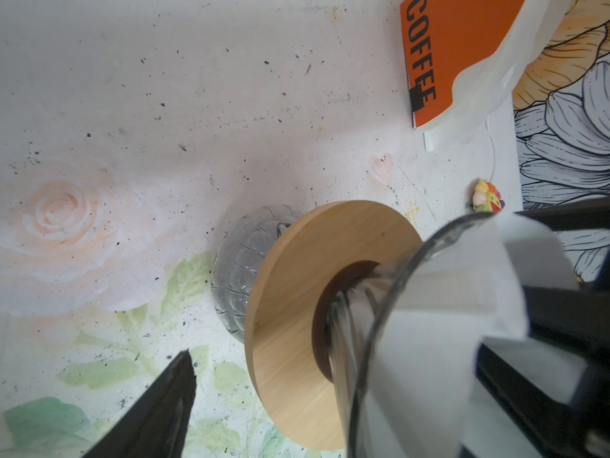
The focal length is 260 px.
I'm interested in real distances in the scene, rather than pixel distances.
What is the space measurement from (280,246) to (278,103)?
0.500ft

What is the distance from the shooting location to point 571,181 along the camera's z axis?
18.08 inches

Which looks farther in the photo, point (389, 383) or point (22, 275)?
point (22, 275)

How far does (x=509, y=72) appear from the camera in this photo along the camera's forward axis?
238mm

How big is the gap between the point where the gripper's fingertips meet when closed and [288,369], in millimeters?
26

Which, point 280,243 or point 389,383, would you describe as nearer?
point 389,383

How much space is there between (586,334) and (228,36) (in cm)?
24.9

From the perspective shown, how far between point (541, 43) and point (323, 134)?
0.648 ft

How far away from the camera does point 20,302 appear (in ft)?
0.472

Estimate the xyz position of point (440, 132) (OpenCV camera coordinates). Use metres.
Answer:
(0.149, -0.101, 0.301)

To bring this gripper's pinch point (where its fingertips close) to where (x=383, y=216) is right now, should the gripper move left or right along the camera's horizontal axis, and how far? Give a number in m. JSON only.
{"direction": "right", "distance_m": 0.052}

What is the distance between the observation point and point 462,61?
244mm

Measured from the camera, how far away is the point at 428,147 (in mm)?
324

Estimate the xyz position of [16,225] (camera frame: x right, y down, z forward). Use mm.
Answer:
(-177, -2, 140)

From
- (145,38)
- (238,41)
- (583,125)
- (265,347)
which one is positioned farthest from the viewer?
(583,125)

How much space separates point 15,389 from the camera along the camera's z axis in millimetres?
145

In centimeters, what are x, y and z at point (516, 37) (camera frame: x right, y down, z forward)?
(16.8, -14.3, 21.9)

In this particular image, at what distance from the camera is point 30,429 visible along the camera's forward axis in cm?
15.1

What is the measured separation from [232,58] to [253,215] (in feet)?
0.395

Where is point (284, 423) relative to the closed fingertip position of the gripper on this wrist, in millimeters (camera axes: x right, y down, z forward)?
(0, 34, 24)

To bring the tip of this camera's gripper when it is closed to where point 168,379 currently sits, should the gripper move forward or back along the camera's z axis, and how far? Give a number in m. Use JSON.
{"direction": "back", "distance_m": 0.020}

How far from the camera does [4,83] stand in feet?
0.434

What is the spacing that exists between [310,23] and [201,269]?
8.94 inches

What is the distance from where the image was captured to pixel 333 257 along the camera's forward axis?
127 millimetres

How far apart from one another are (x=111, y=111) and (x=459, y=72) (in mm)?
294

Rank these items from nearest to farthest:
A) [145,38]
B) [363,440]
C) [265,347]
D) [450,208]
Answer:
1. [363,440]
2. [265,347]
3. [145,38]
4. [450,208]

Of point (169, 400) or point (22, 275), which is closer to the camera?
point (169, 400)
